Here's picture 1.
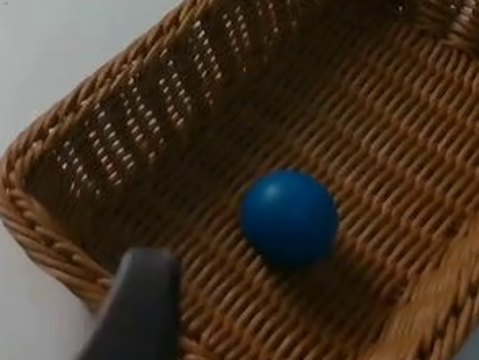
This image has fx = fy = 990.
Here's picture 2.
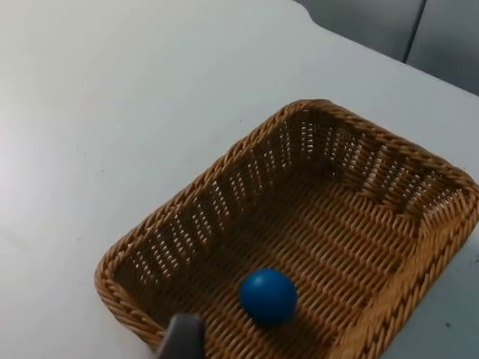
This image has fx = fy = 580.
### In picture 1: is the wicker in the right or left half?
right

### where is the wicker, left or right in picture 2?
right

